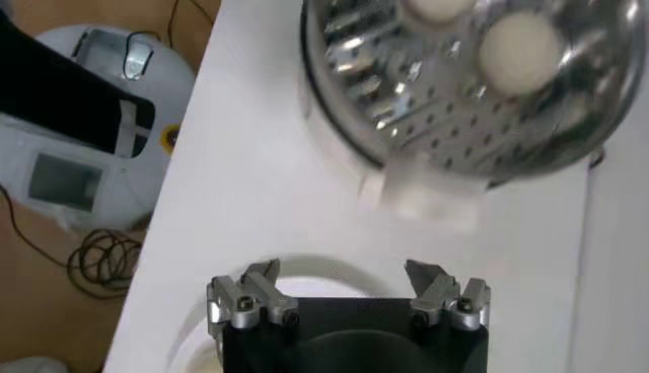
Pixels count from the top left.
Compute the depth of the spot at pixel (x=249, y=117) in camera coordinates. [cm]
About 45.4 cm
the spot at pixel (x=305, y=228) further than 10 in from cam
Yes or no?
Yes
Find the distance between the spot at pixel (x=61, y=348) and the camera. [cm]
About 101.2 cm
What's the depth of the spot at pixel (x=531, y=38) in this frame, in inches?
About 11.8 in
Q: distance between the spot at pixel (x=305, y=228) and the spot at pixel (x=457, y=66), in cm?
About 26.3 cm
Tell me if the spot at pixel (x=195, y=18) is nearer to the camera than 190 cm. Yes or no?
Yes
